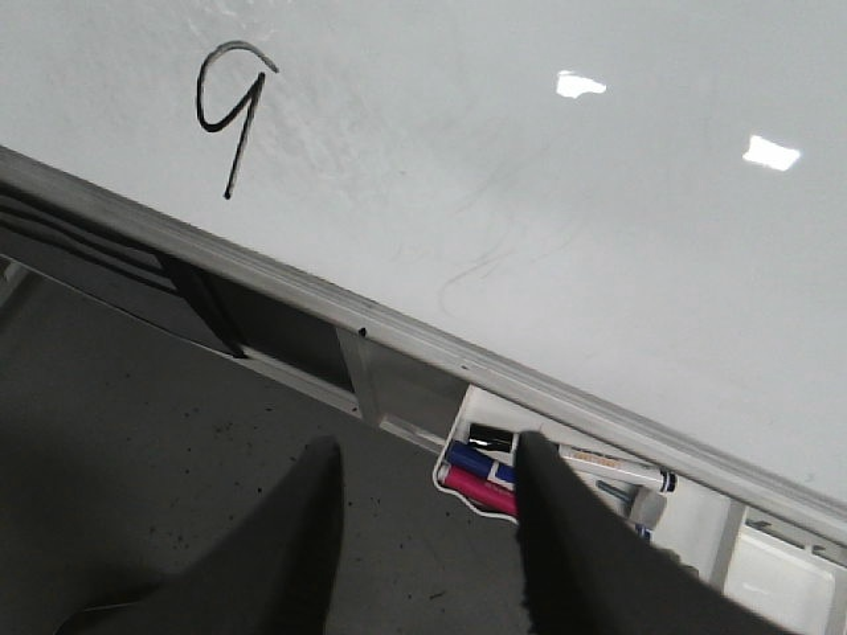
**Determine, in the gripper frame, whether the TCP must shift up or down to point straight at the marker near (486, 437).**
down

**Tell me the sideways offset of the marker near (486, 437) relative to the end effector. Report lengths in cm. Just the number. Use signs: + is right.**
4.4

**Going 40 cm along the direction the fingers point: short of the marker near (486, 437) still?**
No

